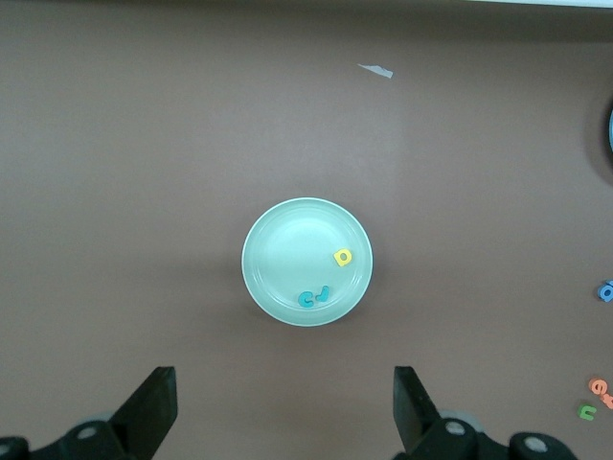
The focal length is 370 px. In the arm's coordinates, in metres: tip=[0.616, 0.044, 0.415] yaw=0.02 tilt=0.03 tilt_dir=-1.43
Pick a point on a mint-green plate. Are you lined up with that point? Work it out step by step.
Mint-green plate: at (292, 243)
Where the gripper would land: (302, 241)
Gap right in the picture ≈ -0.015 m
Gap up in the picture ≈ -0.004 m
Picture right, in the arm's axes = (cos(yaw), sin(yaw)) = (cos(0.02), sin(0.02)) = (1.000, 0.020)
Picture up, in the arm's axes = (-sin(yaw), cos(yaw)) = (-0.020, 1.000)
Move = gap right · picture right + gap up · picture up = -0.015 · (1.000, 0.020) + (-0.004) · (-0.020, 1.000) = (-0.015, -0.004) m
Target = tip + move = (0.616, 0.044) + (-0.015, -0.004) = (0.601, 0.040) m
Length of the move = √((-0.015)² + (-0.004)²) = 0.016 m
Lined up (within 0.02 m)? 0.016 < 0.02, so yes
